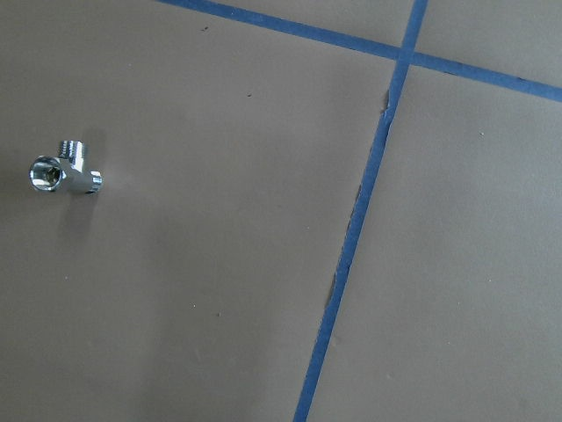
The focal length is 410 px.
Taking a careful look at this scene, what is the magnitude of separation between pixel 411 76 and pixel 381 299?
17.6 cm

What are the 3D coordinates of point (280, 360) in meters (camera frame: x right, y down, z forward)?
(-0.001, 0.121, 0.325)

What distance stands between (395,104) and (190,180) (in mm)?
174

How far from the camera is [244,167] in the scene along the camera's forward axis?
0.33 meters

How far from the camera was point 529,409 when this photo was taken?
31.1 centimetres

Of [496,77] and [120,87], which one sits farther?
[120,87]

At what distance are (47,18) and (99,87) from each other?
7.5 cm

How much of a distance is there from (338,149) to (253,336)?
6.47 inches

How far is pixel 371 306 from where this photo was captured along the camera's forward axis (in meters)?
0.32

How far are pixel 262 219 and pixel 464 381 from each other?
201 millimetres

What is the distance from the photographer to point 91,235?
33.6 cm

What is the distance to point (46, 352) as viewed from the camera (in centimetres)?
33.8

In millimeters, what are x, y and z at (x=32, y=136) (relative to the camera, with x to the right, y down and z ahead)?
(-210, -61, 340)

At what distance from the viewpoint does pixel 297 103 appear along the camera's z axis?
1.063 ft

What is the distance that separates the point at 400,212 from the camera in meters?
0.32

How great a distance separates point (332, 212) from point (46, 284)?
245 millimetres

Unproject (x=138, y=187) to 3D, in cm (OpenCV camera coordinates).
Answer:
(-11.8, -1.8, 33.3)

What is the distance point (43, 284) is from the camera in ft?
1.11

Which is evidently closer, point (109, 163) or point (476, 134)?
point (476, 134)

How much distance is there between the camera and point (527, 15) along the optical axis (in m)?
0.31

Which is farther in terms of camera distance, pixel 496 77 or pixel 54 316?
pixel 54 316
